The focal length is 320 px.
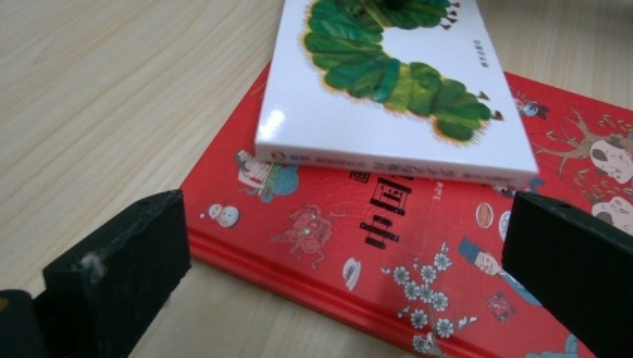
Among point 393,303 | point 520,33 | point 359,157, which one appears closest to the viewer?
point 393,303

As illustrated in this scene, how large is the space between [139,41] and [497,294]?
0.805 ft

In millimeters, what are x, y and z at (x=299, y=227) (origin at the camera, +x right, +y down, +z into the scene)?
(-7, 21, 140)

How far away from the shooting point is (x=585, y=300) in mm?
65

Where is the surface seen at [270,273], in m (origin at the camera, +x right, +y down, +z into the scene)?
(-0.018, 0.038, 0.130)

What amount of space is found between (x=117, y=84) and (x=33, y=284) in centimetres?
11.4

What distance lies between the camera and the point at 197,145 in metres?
0.170

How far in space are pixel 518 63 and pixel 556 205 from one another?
19.2 cm

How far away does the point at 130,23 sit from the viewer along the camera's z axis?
216 millimetres

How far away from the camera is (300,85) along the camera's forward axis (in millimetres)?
164

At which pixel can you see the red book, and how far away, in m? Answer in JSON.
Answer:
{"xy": [359, 246], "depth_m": 0.137}

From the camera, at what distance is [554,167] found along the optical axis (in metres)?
0.166

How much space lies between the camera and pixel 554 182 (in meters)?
0.161

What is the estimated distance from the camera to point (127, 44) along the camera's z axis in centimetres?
20.6

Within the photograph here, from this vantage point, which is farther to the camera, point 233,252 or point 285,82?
point 285,82

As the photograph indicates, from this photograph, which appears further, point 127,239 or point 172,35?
point 172,35

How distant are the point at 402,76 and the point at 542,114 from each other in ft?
0.286

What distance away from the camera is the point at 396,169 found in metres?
0.152
